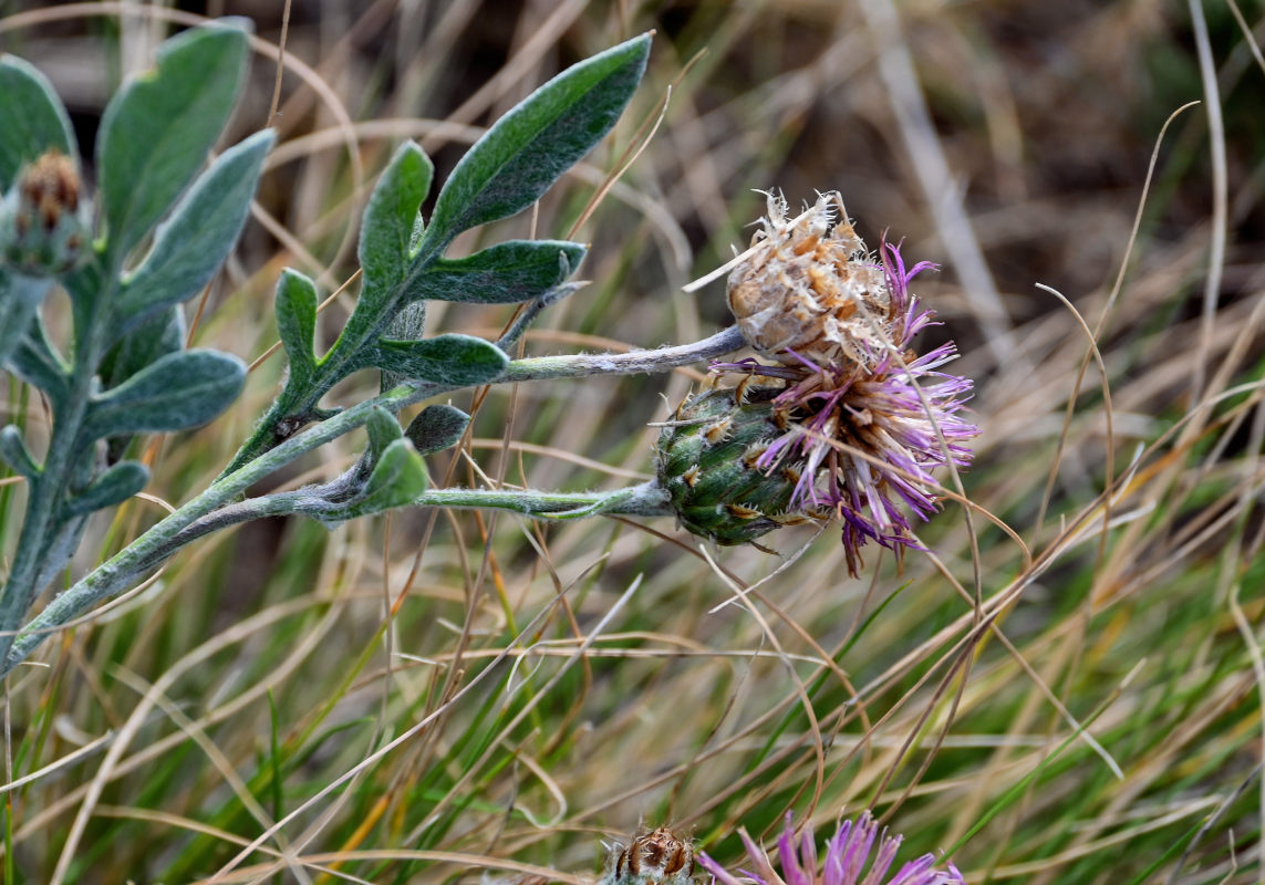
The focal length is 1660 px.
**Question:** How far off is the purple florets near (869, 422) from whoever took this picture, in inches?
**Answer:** 6.8 in.

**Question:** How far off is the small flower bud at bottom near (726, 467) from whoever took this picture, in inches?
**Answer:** 6.9 in.

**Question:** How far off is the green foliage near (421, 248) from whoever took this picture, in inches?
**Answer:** 6.2 in.

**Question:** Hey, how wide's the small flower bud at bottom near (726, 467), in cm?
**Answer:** 1.4 cm.

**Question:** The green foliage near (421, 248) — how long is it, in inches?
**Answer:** 2.2 in.

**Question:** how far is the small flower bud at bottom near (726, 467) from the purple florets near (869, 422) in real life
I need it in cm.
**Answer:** 1.6 cm.

